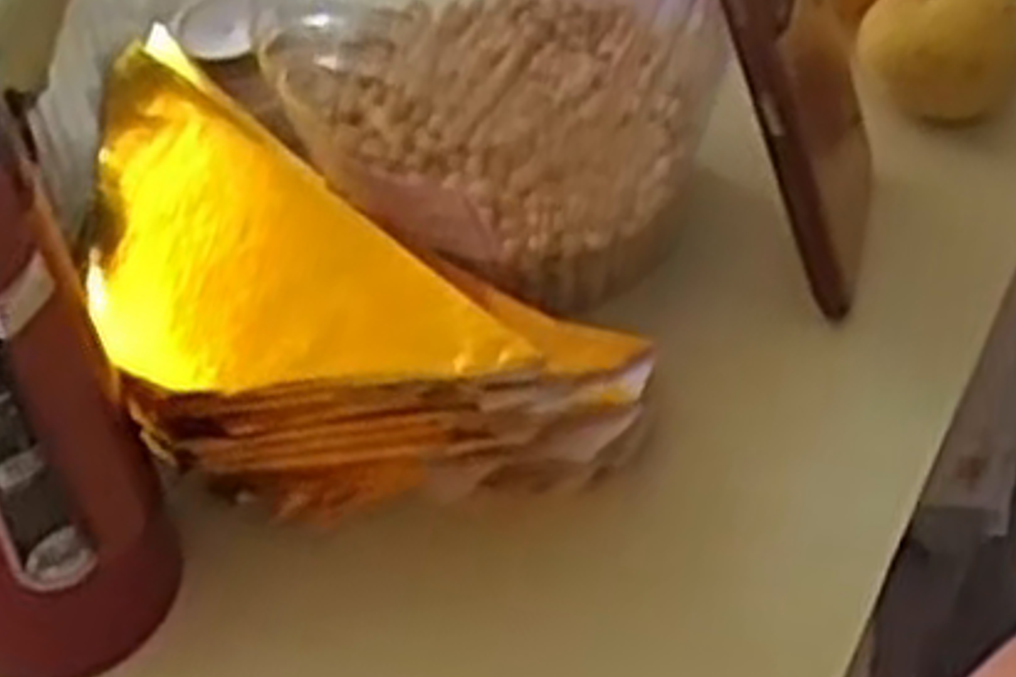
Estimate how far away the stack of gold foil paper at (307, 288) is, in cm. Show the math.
Endpoints: (102, 102), (625, 445)
True size ≈ 18.3 cm
Size in pixels = √((625 − 102)² + (445 − 102)²) = 625 px
Focal length ≈ 1750 px
Distance from the camera = focal length × true size / size in pixels = 1750 × 18.3 / 625 = 51.2 cm
